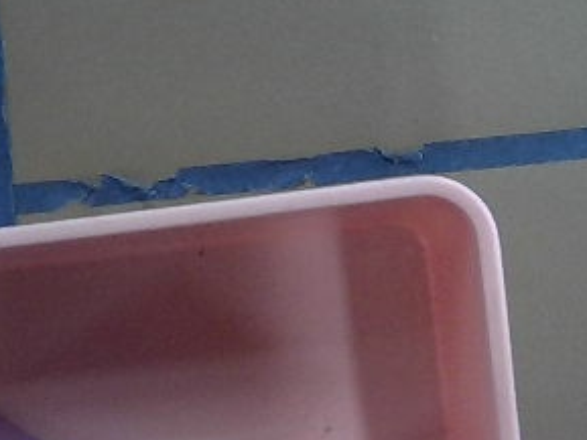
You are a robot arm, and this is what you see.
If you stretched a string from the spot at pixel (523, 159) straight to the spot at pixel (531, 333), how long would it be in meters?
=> 0.056 m
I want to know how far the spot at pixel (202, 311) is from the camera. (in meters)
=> 0.306 m
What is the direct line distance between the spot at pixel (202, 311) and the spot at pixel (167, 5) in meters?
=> 0.101 m
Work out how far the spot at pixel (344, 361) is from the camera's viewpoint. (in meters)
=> 0.302 m
